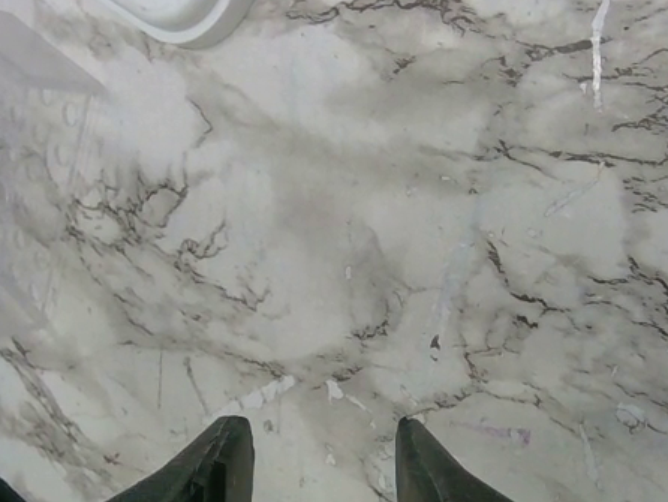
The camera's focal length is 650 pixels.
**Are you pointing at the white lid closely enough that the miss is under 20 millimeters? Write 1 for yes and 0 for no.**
0

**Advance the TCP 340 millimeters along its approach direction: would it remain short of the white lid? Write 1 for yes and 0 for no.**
0

